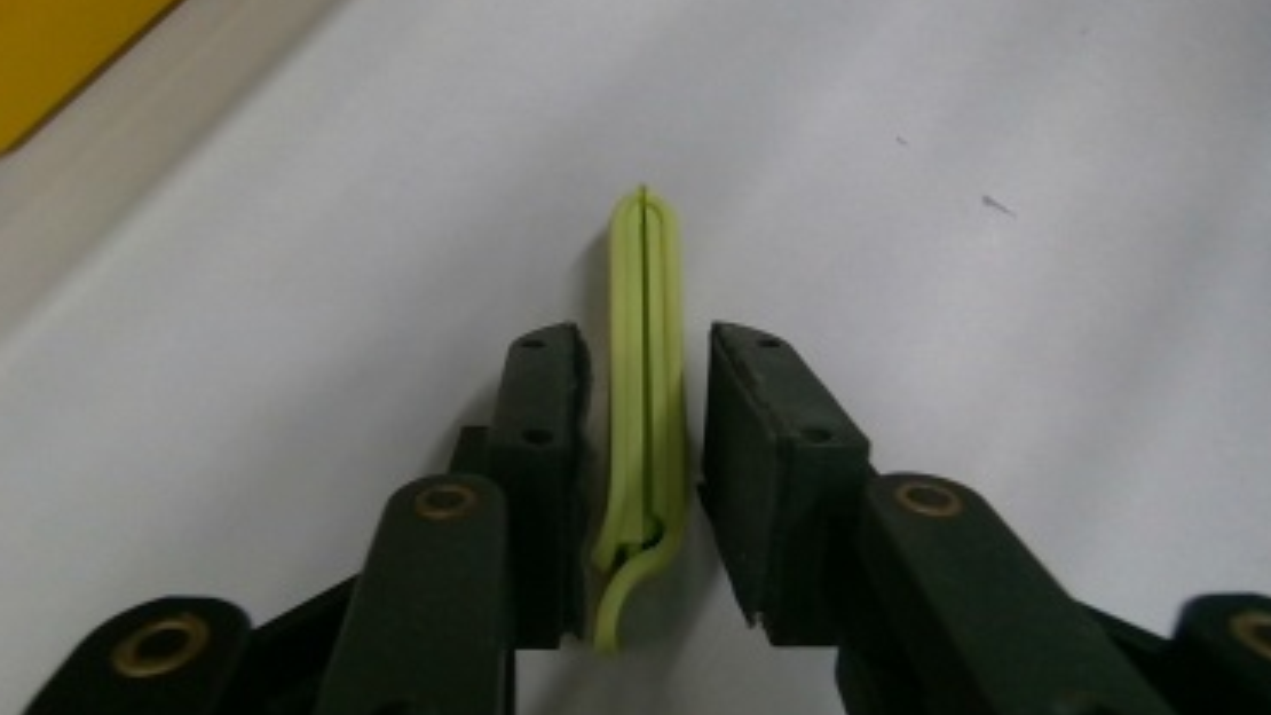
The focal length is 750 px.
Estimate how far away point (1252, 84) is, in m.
0.131
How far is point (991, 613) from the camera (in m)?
0.056
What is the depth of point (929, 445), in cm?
11.2
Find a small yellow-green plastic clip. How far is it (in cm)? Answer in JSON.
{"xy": [640, 534], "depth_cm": 9.2}
